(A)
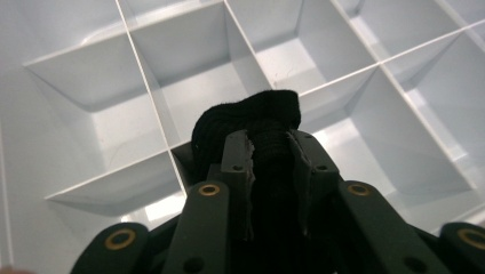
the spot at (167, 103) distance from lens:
18.8 cm
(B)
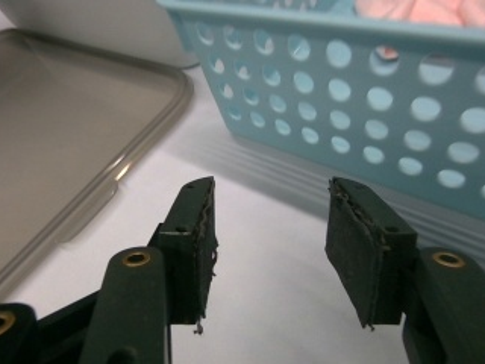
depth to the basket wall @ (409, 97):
10.7 cm
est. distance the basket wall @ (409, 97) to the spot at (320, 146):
5.2 cm
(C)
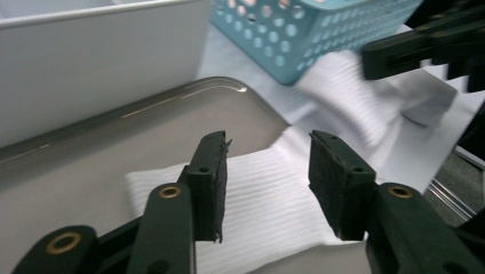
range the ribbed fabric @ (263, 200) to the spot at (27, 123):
14.1 cm
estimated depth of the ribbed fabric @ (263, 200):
15.5 cm
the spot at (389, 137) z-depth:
23.0 cm
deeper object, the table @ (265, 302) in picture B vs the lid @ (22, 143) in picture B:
the lid
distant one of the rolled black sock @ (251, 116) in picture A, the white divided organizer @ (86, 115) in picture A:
the white divided organizer
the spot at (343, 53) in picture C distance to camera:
18.1 cm
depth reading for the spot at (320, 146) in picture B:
15.4 cm
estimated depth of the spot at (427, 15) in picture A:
16.3 cm
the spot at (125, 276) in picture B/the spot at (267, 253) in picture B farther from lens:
the spot at (267, 253) in picture B
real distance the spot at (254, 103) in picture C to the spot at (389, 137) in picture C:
13.1 cm
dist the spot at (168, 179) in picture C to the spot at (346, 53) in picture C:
15.3 cm
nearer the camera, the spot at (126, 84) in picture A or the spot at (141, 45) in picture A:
the spot at (141, 45) in picture A
